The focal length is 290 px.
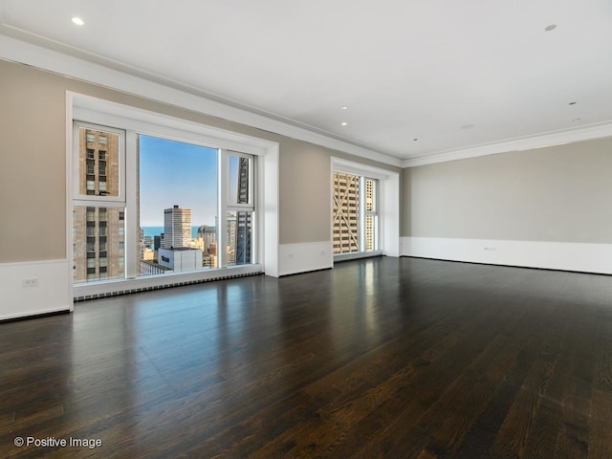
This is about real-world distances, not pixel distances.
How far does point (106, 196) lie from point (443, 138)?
7.27 meters

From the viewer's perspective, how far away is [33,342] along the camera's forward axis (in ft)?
8.87

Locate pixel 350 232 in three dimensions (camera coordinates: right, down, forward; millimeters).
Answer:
(1405, 106, 9008)

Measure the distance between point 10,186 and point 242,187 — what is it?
3.53m

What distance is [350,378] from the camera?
2.09m

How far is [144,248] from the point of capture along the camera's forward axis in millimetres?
4859

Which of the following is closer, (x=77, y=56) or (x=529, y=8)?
(x=529, y=8)

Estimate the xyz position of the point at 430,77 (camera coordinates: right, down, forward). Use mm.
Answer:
(1797, -2183, 4105)

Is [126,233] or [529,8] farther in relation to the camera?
[126,233]

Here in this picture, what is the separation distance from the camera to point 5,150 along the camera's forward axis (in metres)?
3.29

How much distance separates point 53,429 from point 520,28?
5.12 metres

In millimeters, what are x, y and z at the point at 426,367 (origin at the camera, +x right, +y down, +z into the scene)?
(942, 1085, 2238)

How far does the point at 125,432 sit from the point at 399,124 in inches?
253

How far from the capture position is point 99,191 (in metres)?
4.38

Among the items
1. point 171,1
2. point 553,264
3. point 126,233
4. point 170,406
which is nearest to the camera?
point 170,406

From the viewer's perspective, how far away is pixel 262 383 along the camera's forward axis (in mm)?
2002

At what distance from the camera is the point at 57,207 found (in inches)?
142

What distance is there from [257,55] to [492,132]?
5816 millimetres

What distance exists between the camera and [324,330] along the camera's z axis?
3.02 m

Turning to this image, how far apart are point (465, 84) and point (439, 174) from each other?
4748mm

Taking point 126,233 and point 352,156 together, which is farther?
point 352,156

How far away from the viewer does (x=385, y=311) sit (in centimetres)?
364

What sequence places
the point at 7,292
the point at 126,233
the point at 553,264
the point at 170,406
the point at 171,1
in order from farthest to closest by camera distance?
the point at 553,264
the point at 126,233
the point at 7,292
the point at 171,1
the point at 170,406
